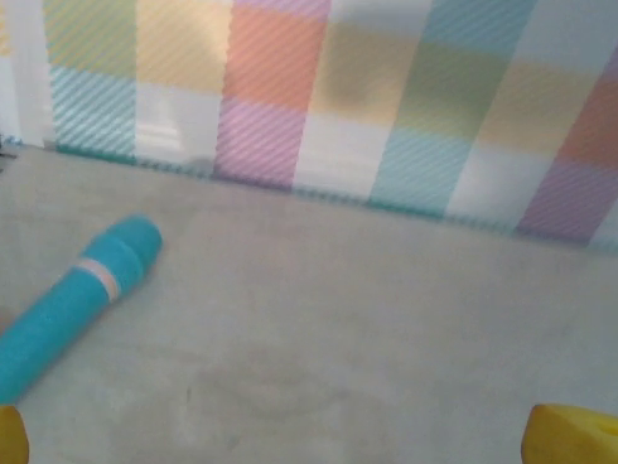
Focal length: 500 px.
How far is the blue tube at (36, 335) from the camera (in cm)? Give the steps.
Real span ~ 3.3 cm
Opposite edges: (19, 317), (57, 356)
Span in pixels = sqrt((57 - 19)**2 + (356 - 317)**2) = 54 px
Distance from the camera = focal length * real span / span in pixels = 500 * 3.3 / 54 = 30.6 cm
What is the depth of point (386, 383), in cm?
34.5
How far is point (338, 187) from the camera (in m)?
0.552
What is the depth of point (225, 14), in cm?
45.4
